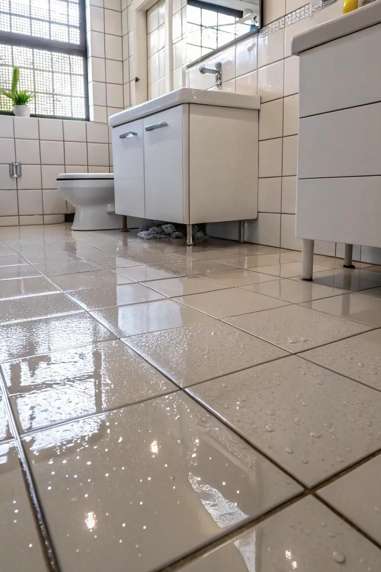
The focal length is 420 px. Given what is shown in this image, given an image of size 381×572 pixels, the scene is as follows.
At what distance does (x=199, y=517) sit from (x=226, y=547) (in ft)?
0.13

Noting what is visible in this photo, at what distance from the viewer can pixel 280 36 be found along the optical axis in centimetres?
194

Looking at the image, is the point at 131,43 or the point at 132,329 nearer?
the point at 132,329

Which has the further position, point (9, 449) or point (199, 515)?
point (9, 449)

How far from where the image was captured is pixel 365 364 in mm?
734

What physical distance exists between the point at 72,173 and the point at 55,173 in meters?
0.63

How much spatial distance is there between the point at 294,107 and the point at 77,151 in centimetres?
227

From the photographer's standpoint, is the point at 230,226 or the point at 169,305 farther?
the point at 230,226

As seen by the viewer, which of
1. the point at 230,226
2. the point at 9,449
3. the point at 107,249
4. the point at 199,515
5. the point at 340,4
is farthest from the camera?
the point at 230,226

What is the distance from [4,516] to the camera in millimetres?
402

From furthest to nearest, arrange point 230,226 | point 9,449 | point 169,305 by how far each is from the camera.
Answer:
point 230,226
point 169,305
point 9,449

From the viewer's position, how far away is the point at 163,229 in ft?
8.27

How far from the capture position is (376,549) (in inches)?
14.4

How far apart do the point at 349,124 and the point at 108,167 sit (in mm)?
2919

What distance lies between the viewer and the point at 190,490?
43 cm

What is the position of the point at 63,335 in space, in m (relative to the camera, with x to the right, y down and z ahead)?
(-0.27, 0.10, 0.89)

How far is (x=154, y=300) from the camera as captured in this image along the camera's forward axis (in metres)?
1.15

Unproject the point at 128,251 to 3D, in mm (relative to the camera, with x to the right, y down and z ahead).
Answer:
(-300, -167, 2015)

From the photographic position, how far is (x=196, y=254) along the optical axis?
194 cm

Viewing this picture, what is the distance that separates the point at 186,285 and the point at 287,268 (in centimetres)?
47

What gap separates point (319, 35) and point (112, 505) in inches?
50.8

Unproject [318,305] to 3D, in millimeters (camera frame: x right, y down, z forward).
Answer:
(330, 50, 1089)

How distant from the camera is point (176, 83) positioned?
286 cm
